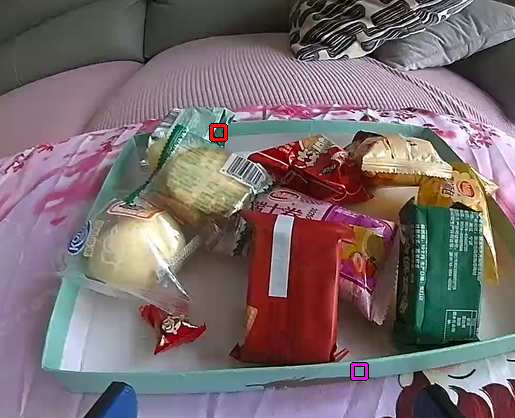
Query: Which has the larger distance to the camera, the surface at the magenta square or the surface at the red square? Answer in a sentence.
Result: Of the surface at the magenta square and the surface at the red square, the more distant from the viewpoint is the surface at the red square.
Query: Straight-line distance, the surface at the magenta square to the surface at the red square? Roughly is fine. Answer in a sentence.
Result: The Euclidean distance from the surface at the magenta square to the surface at the red square measures 199 mm.
